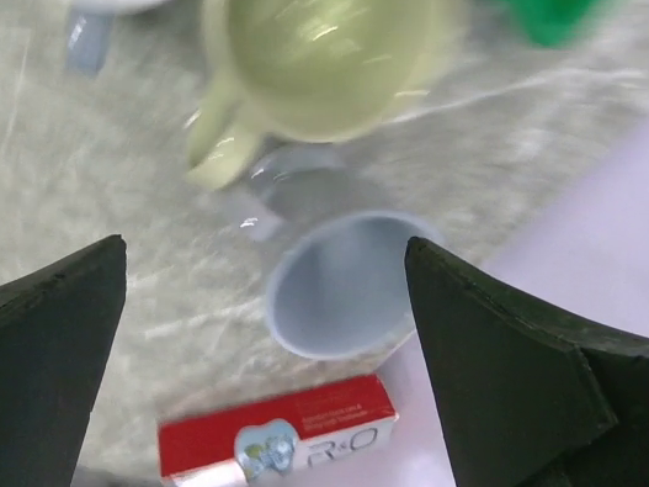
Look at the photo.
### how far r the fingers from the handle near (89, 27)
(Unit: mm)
From the fingertips, the distance to the handle near (89, 27) comes to 93 millimeters.

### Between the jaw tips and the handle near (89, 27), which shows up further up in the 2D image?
In the 2D image, the handle near (89, 27) appears further up.

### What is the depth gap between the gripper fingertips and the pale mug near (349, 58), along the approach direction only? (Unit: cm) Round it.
For the fingertips to be even with the pale mug near (349, 58), the arm must advance 9 centimeters.

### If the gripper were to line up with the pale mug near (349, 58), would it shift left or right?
Relative to my fingers, the pale mug near (349, 58) is on my right.

